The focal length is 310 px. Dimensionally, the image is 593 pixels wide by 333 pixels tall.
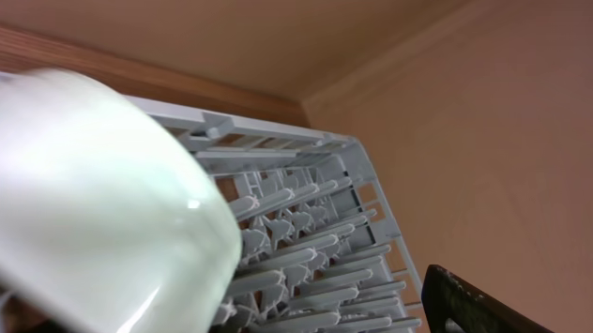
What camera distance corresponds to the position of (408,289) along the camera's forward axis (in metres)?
0.457

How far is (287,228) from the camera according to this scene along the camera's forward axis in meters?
0.345

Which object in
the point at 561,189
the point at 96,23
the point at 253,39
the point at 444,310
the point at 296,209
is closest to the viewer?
the point at 444,310

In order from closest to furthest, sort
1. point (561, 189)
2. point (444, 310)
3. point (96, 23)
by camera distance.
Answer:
point (444, 310) < point (96, 23) < point (561, 189)

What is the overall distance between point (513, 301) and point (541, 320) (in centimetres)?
3.8

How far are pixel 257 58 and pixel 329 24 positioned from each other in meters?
0.105

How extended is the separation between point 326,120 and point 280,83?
0.442 ft

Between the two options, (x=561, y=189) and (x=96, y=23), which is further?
(x=561, y=189)

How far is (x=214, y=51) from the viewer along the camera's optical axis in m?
0.349

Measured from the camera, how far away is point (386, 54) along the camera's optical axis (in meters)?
0.538

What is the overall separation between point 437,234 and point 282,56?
1.259 feet

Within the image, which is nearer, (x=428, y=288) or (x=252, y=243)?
(x=428, y=288)

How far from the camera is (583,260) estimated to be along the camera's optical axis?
0.432 m

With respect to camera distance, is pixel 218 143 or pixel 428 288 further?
pixel 218 143

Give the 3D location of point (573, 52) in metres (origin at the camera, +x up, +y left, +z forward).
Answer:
(0.160, -0.391, 0.431)

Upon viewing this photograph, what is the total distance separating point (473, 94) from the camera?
486mm

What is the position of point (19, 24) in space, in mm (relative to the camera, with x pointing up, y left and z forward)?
(102, 200, 215)

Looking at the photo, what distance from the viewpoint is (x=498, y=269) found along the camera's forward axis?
47.7 centimetres

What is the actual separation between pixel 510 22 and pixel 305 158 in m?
0.378

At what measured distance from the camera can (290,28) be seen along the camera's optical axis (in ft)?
1.222

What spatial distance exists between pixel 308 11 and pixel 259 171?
0.195 metres

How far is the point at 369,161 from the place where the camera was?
474 millimetres

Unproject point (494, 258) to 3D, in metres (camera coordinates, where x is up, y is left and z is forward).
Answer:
(-0.145, -0.313, 0.480)
